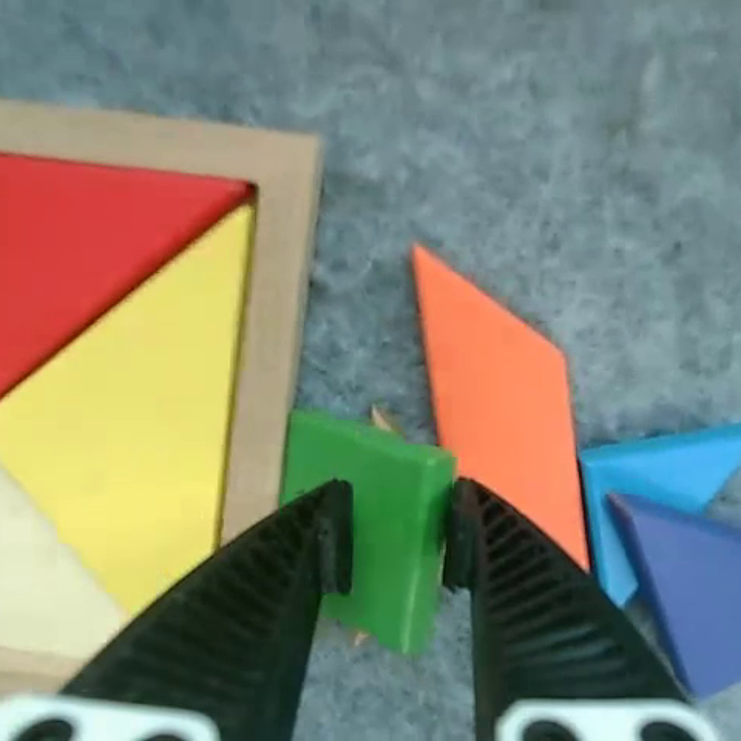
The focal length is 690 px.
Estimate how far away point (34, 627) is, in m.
0.147
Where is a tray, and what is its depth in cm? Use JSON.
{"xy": [287, 277], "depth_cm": 13.1}
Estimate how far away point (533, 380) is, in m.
0.132
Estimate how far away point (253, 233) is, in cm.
13.2
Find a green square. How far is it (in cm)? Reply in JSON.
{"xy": [365, 482], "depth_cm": 12.6}
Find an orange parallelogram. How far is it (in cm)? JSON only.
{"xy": [496, 395], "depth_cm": 13.2}
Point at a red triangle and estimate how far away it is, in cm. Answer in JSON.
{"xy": [25, 246], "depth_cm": 13.2}
